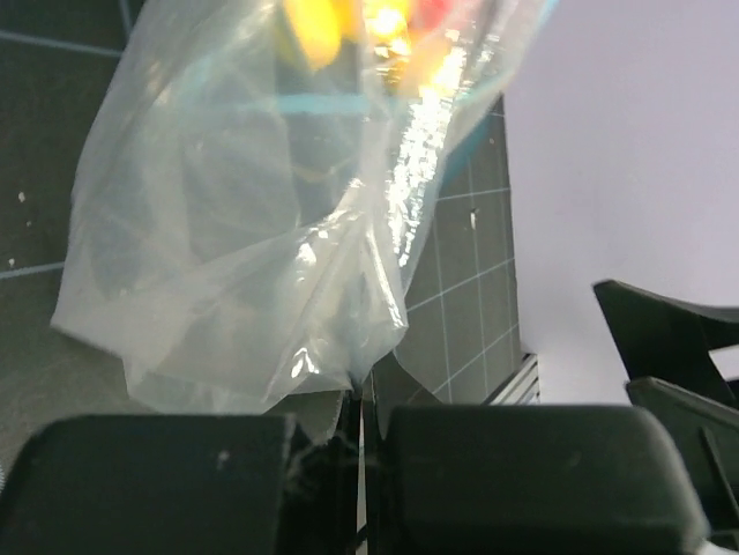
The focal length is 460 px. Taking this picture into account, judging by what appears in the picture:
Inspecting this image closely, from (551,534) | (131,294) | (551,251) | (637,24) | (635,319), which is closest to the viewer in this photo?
(551,534)

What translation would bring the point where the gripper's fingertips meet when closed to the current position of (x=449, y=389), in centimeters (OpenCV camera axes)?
(10.0, 11.5, 40.7)

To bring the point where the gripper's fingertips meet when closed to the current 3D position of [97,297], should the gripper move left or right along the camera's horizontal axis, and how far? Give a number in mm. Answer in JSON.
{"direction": "left", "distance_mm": 132}

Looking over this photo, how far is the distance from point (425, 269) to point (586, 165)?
35.3 cm

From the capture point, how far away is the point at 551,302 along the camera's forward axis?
0.76 m

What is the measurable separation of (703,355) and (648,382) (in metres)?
0.12

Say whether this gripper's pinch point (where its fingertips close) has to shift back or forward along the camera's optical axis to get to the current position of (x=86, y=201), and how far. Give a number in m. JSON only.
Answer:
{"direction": "forward", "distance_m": 0.079}

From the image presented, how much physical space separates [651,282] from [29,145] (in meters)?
0.73

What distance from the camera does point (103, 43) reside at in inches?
9.35

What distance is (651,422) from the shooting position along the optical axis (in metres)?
0.03

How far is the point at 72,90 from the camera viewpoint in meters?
0.23

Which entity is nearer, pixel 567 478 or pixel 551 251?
pixel 567 478

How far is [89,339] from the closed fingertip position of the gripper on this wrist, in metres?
0.16

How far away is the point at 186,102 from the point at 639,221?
0.64m

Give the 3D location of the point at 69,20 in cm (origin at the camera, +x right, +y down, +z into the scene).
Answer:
(-15.1, -13.0, 22.5)

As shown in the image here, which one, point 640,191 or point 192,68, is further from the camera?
point 640,191

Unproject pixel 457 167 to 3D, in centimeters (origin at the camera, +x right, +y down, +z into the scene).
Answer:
(10.8, -14.0, 56.2)

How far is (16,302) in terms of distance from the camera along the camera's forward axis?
21.0cm

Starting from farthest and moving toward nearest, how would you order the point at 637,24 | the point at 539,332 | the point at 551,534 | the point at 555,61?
the point at 539,332 > the point at 555,61 > the point at 637,24 > the point at 551,534

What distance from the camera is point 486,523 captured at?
0.03m

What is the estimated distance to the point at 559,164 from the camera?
0.70 meters

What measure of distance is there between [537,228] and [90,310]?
66.9 cm

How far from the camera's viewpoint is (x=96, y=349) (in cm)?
23.8

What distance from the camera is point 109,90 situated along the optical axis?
240 mm

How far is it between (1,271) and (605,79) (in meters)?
0.72

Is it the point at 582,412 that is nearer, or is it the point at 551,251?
the point at 582,412

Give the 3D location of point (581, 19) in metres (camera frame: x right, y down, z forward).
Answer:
(0.300, -0.371, 0.639)
